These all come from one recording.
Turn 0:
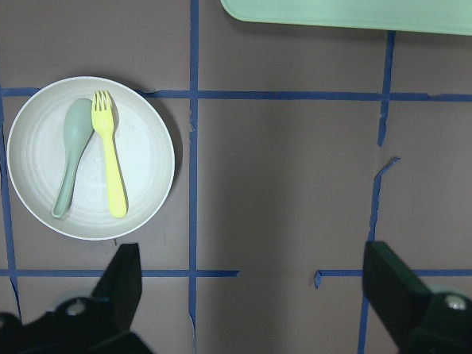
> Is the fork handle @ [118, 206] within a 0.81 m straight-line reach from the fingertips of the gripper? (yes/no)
yes
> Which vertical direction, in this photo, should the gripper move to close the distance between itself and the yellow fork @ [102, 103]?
up
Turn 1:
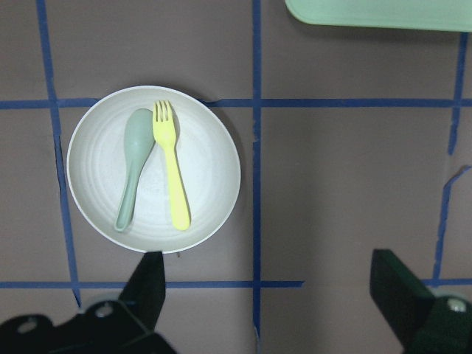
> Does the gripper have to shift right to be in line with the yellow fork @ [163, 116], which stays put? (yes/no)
no
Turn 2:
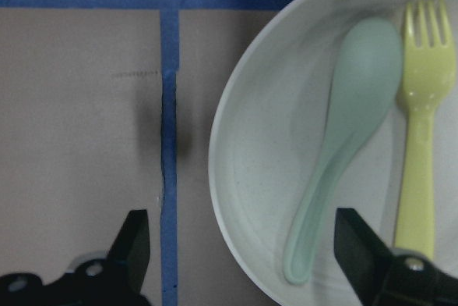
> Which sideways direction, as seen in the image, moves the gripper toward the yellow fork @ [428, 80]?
right
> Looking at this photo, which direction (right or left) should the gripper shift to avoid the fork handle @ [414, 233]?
left
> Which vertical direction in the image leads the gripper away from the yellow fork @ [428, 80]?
down
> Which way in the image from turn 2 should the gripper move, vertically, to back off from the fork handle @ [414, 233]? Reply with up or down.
up
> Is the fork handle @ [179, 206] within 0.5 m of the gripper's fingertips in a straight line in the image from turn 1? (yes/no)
yes
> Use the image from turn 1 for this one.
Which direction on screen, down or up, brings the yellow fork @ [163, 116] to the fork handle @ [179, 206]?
down
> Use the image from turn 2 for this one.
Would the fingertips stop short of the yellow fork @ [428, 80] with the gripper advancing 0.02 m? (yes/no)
yes
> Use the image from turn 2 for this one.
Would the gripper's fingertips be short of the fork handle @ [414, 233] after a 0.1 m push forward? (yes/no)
no
